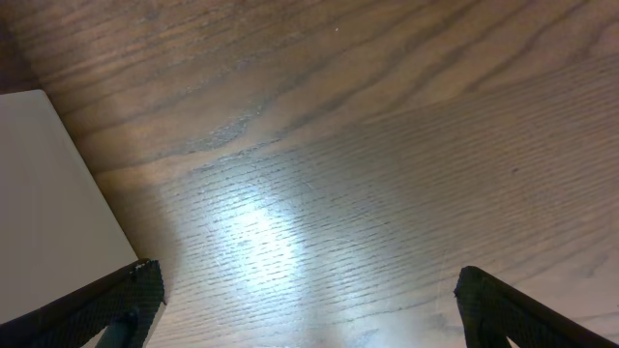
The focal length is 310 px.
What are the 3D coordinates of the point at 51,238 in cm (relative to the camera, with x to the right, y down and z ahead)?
(-14.4, 3.7, 17.5)

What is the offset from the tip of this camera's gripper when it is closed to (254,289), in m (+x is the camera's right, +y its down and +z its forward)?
(-0.042, 0.060, 0.159)

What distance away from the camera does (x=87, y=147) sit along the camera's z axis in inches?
8.27

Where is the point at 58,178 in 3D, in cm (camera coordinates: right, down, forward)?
(-15.2, 0.3, 19.0)

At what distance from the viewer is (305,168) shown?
218mm

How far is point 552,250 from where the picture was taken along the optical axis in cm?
24.5

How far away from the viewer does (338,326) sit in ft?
0.88

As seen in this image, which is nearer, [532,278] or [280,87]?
[280,87]

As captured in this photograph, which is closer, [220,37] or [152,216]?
[220,37]

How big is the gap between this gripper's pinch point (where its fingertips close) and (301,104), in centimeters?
13.3

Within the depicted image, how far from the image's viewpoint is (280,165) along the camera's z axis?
0.712ft

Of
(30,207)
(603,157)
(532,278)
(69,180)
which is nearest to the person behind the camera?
(30,207)

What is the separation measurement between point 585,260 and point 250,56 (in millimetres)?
299

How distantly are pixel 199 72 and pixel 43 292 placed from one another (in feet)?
0.48

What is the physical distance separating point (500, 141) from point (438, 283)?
0.12m

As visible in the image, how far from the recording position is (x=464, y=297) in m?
0.09

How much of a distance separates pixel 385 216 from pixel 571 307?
19.0 cm

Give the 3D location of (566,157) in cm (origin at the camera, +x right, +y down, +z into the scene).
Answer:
(18.1, -1.1, 21.7)

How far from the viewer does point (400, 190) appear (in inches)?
8.86

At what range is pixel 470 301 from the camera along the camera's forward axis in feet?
0.29

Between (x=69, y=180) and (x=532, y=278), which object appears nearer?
(x=69, y=180)

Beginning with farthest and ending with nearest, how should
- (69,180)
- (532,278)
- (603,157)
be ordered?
(532,278) > (603,157) > (69,180)

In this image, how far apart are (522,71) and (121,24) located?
0.25m

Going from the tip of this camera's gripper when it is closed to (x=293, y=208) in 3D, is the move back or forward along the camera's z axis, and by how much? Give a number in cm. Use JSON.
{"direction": "forward", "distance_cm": 13.4}

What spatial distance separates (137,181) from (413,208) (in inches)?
7.81

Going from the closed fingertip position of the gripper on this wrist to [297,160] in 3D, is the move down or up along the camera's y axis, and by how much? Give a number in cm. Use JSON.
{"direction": "up", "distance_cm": 4.3}

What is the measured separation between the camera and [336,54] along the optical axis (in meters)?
0.19
